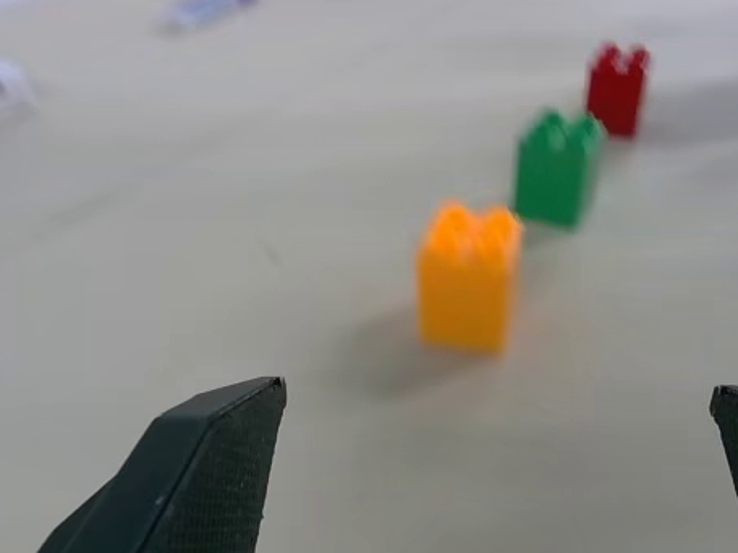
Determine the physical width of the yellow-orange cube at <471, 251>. 3.2cm
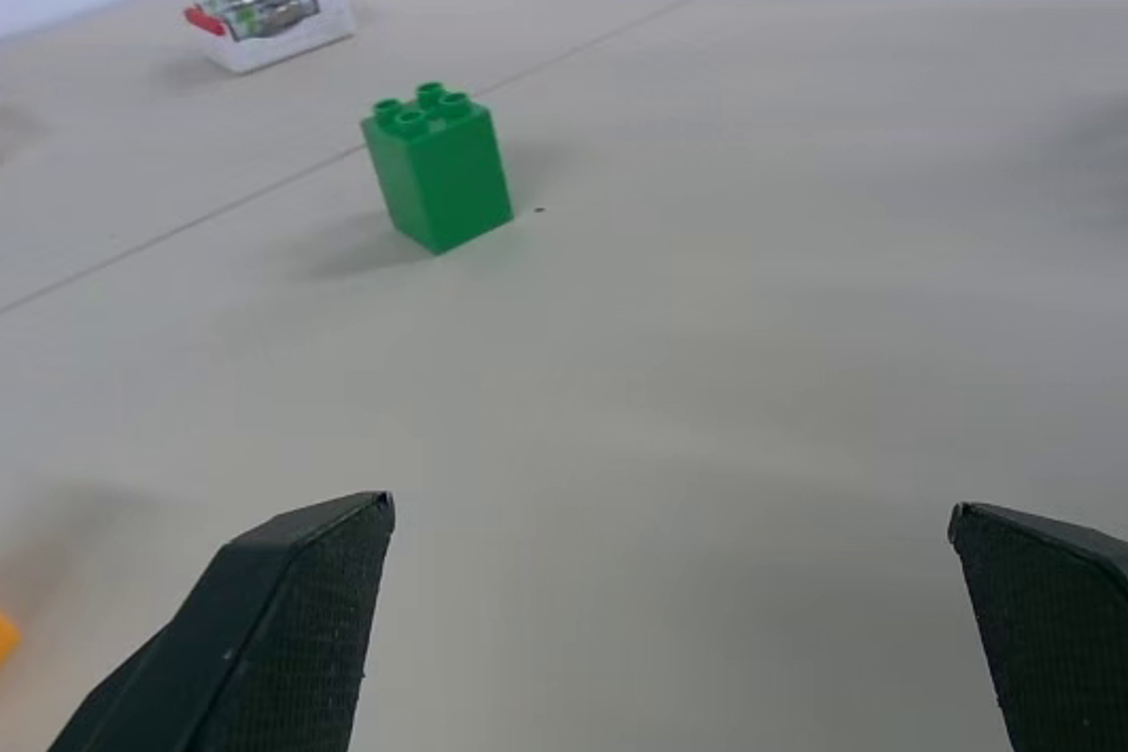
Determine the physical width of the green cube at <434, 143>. 4.3cm
